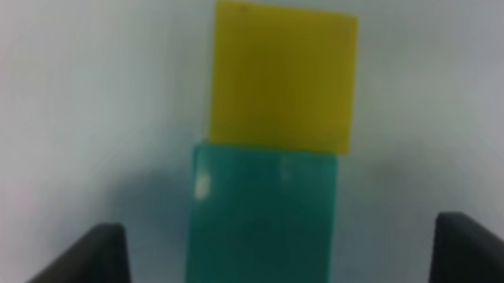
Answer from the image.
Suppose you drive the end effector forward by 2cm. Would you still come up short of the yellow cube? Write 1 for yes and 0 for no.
1
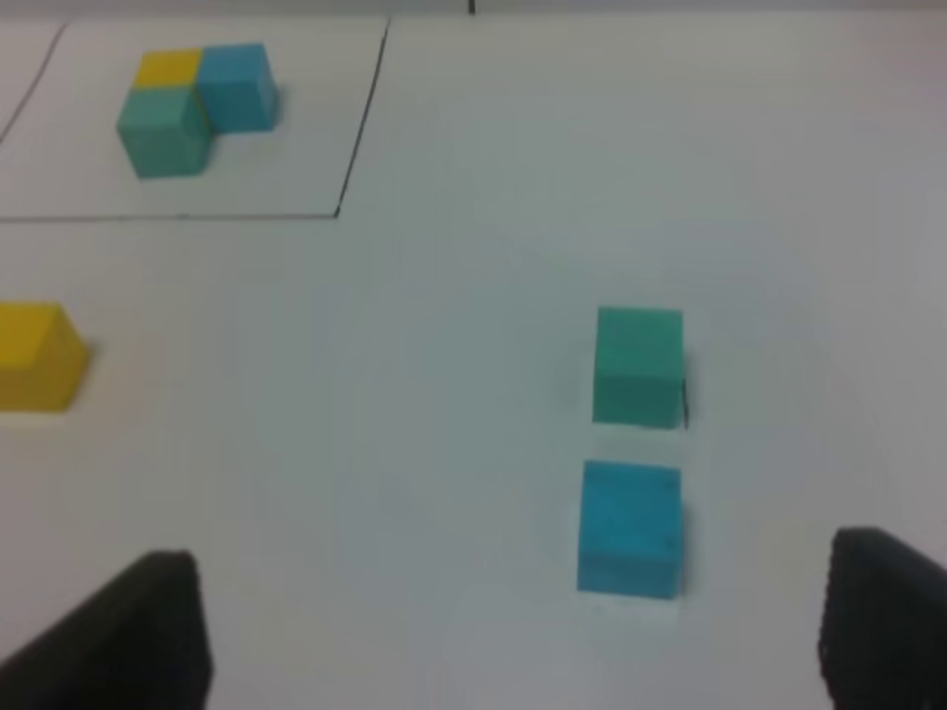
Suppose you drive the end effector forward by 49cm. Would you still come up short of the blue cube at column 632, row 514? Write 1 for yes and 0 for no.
0
